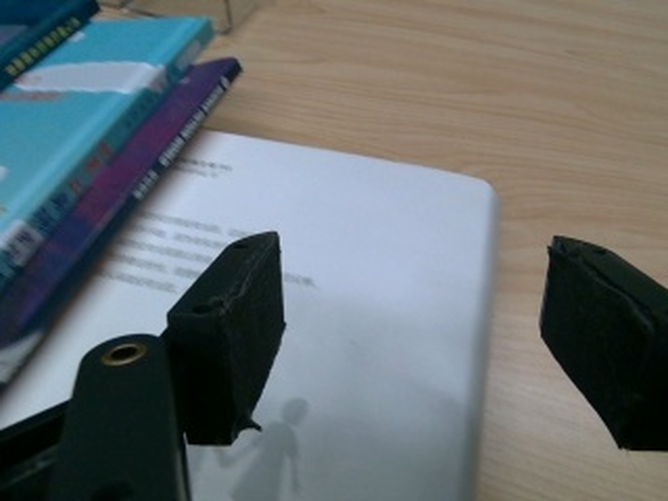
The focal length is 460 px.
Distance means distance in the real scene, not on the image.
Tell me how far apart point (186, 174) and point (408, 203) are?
0.08m

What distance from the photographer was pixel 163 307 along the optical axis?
142 millimetres

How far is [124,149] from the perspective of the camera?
0.17m

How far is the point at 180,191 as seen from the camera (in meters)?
0.17

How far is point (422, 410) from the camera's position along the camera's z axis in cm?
12.0

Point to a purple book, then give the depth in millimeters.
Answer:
(157, 134), 176 millimeters

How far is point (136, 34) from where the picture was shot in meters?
0.22

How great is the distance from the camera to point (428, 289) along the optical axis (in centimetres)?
14.3

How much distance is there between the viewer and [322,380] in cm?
12.6

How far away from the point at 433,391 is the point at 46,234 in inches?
5.05

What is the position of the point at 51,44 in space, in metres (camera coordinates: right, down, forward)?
(-0.130, -0.095, 0.220)

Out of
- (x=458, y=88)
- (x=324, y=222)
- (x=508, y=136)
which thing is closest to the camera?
(x=324, y=222)

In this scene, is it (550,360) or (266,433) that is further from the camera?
(550,360)

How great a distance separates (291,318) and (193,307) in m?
0.07

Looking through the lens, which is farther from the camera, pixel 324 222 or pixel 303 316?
pixel 324 222

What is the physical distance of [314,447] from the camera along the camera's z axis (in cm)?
11.6

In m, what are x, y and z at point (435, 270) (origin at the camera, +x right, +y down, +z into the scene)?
(0.034, 0.007, 0.147)

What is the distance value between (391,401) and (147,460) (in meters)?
0.08
